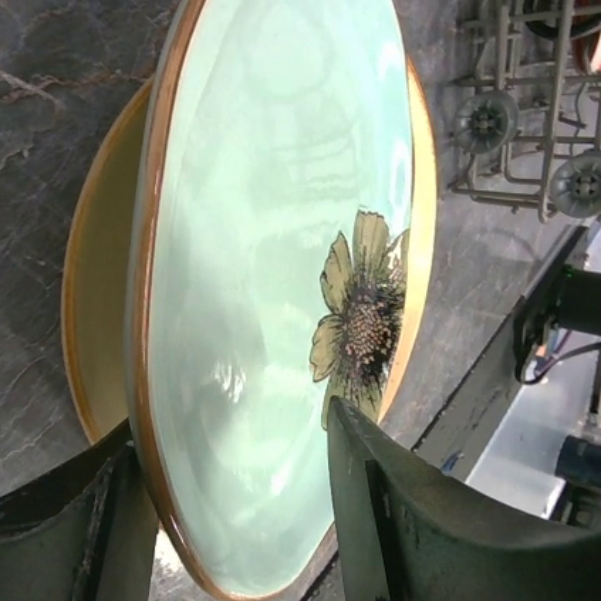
Input: In the left-right direction, how far is the dish rack at (553, 121) from the fingers?
Output: 15.4cm to the right.
Input: How far does the hand need to go straight ahead to be even with the dish rack at (553, 121)?
Output: 18.2cm or so.
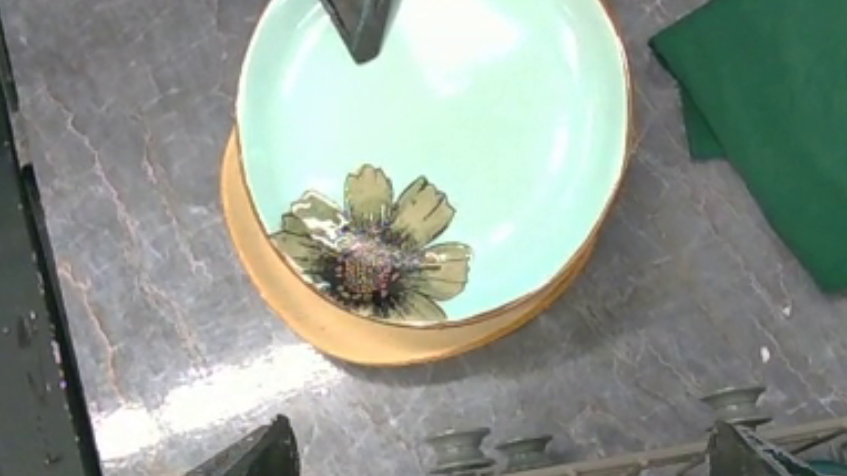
Input: In the left-right direction, how far is the pale green floral plate at (431, 182) from the fingers?
Output: 3.7cm to the left.
Input: How far does the hand need to go straight ahead to be even with the pale green floral plate at (431, 182)?
Output: 25.4cm or so.
